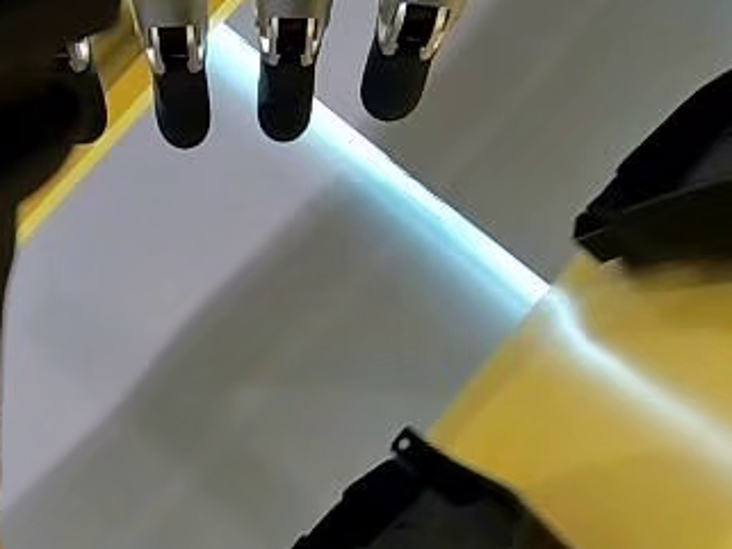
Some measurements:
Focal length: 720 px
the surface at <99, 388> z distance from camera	71.0 cm
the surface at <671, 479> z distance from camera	22.8 cm
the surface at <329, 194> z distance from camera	75.5 cm
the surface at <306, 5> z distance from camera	14.3 cm
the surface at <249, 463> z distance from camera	71.3 cm
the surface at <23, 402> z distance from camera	70.2 cm
